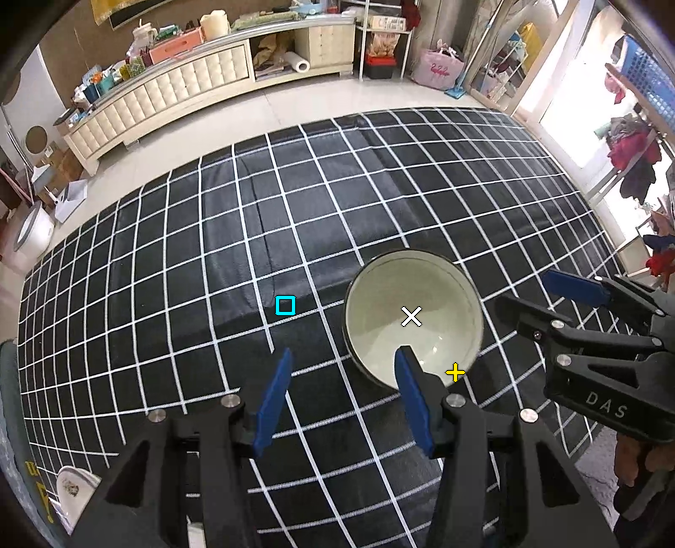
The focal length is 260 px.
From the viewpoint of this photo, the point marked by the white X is 8.3 inches away.
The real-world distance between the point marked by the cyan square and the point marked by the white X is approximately 4.3 inches.
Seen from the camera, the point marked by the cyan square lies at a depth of 8.7 inches.
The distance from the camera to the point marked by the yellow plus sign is 6.1 inches.
